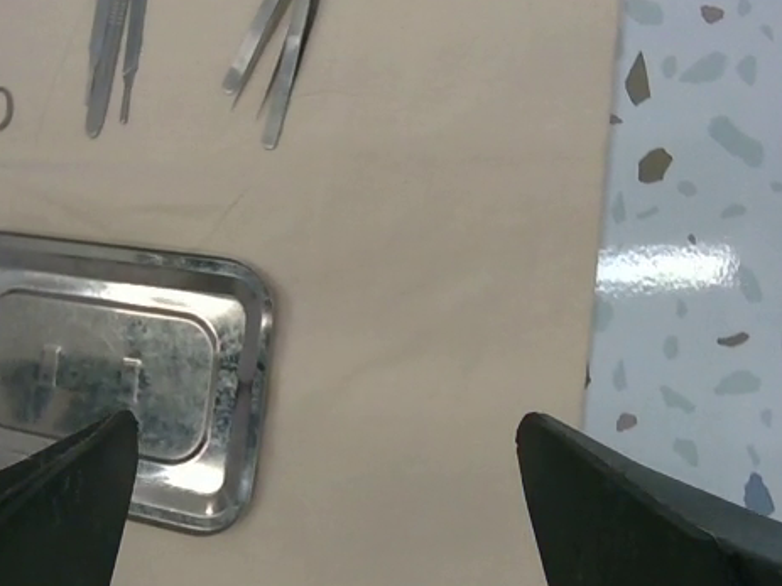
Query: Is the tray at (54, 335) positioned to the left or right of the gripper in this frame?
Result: left
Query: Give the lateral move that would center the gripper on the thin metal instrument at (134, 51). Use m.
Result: 0.123 m to the left
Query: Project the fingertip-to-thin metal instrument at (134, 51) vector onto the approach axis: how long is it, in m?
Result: 0.326 m
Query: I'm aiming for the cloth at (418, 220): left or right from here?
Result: right
